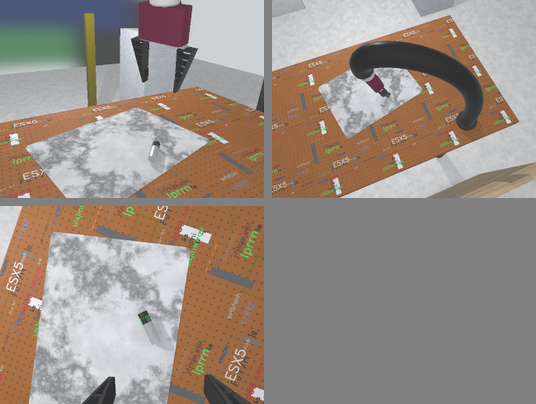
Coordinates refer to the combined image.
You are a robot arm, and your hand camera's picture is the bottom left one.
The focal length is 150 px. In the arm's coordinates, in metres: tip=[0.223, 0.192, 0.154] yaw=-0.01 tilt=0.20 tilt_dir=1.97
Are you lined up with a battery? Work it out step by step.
Battery: at (149, 327)
Spot straight below the gripper: (158, 342)
Gap right in the image ≈ -0.018 m
Gap up in the image ≈ 0.034 m
Image right, in the arm's axes = (cos(yaw), sin(yaw)) = (cos(-0.01), sin(-0.01)) = (1.000, -0.010)
Image up, in the arm's axes = (-sin(yaw), cos(yaw)) = (0.010, 1.000)
Move = gap right · image right + gap up · image up = -0.018 · (1.000, -0.010) + 0.034 · (0.010, 1.000) = (-0.018, 0.034) m
Target = tip + move = (0.223, 0.192) + (-0.018, 0.034) = (0.205, 0.226) m
Length of the move = √((-0.018)² + 0.034²) = 0.038 m
Lined up (within 0.02 m)? 0.038 ≥ 0.02, so no
